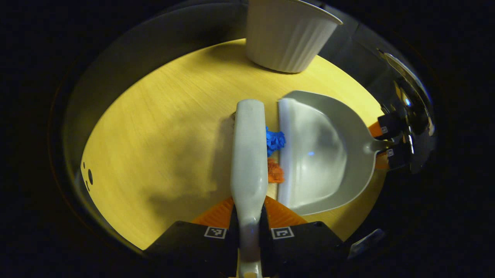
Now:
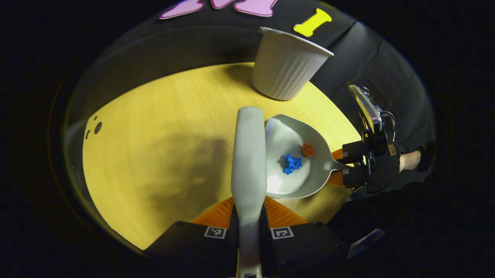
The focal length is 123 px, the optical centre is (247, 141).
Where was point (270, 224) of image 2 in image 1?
on the gripper
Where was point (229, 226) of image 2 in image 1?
on the gripper
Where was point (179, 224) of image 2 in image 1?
on the gripper
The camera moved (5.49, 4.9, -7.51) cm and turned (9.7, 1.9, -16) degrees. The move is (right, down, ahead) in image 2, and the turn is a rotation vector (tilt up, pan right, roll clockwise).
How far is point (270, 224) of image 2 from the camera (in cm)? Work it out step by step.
Same point in image 1: it moves with the camera, so can't triangulate
Depth ~ 8.1 cm
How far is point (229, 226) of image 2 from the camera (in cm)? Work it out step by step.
Same point in image 1: it moves with the camera, so can't triangulate
Depth ~ 7.9 cm
